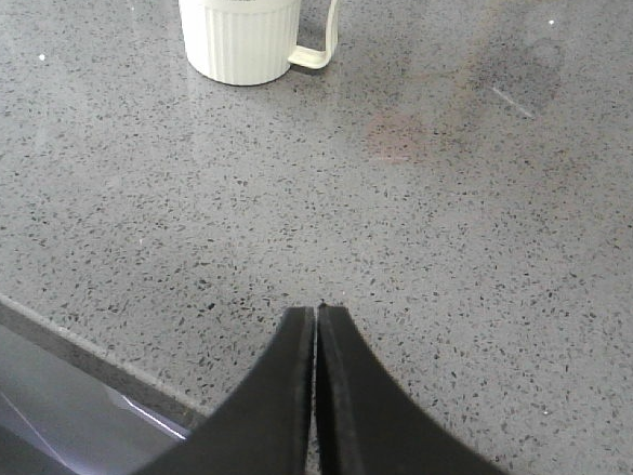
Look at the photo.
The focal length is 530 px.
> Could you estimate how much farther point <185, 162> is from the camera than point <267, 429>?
23.6 centimeters
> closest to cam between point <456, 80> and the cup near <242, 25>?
the cup near <242, 25>
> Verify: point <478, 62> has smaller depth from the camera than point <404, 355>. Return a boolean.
false
